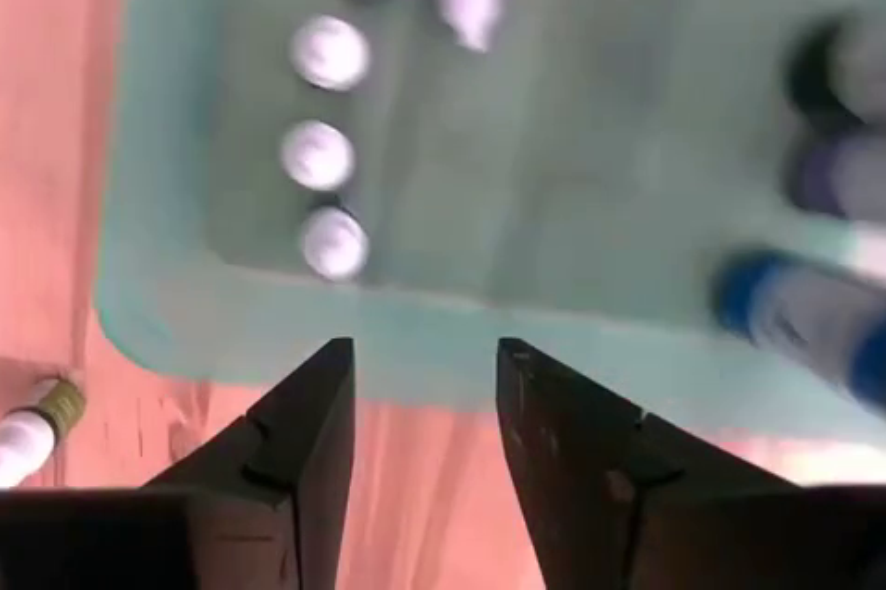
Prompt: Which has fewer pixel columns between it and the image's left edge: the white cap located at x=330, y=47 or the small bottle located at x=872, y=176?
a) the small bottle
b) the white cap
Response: b

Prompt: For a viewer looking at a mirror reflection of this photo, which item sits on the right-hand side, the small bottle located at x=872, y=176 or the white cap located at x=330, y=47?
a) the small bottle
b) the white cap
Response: b

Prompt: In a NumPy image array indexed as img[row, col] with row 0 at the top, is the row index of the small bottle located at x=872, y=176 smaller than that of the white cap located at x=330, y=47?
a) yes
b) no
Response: b

